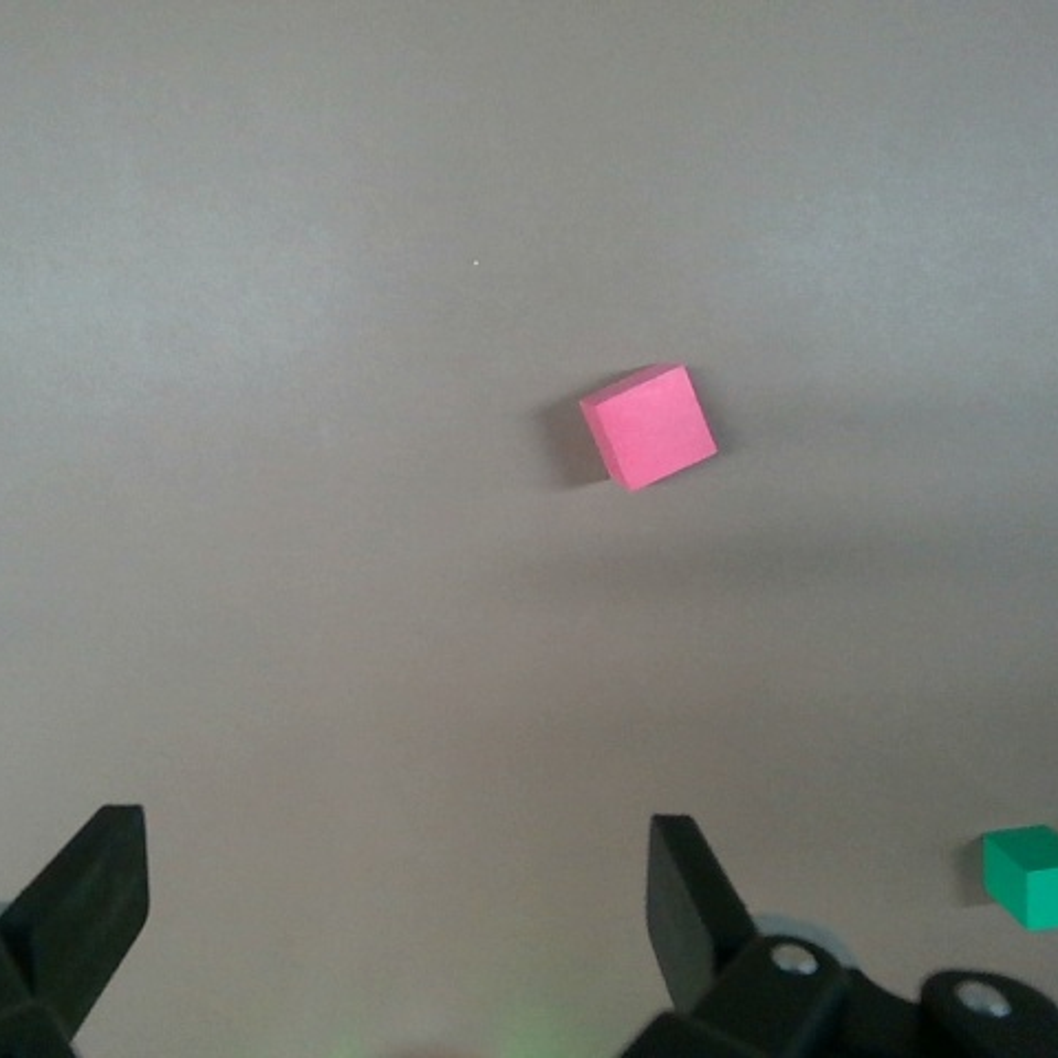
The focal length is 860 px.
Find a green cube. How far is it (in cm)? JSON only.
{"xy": [1041, 876], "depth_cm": 60.4}
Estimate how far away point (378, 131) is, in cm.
54.1
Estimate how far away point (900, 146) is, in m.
0.545
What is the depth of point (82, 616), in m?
0.609
